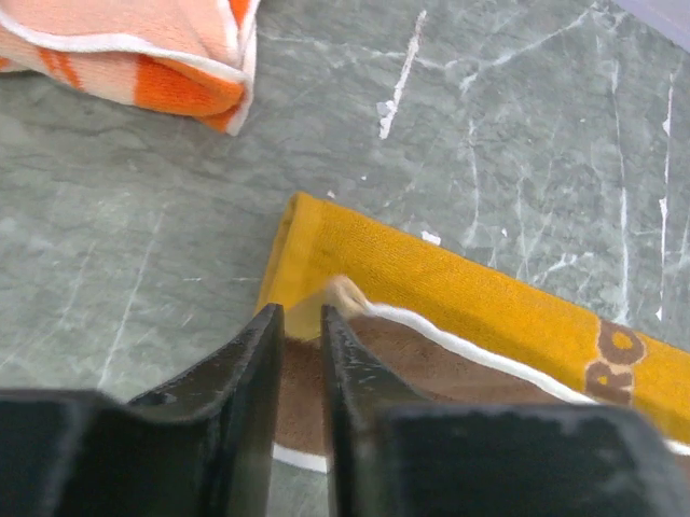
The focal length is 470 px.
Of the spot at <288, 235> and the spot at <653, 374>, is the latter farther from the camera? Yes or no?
yes
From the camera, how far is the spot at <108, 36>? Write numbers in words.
one hundred fifty-six millimetres
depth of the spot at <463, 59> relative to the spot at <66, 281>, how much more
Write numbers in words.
one hundred twenty-one millimetres
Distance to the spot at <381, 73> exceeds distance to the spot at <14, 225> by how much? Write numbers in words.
ninety-five millimetres
